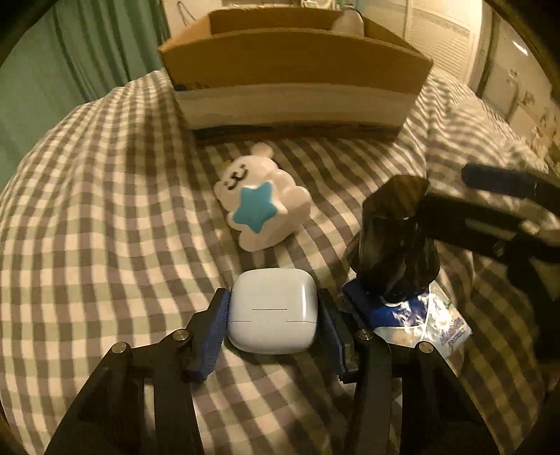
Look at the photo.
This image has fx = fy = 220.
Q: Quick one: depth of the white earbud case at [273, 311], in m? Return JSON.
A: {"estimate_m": 0.090}
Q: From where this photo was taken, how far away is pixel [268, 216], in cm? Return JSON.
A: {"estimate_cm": 10.1}
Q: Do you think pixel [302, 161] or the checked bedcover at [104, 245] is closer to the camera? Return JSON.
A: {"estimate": "checked bedcover at [104, 245]"}
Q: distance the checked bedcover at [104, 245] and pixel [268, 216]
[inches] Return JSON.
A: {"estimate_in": 3.8}
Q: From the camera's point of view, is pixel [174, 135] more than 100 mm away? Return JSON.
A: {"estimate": true}
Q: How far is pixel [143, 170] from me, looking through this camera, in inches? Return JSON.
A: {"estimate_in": 5.3}
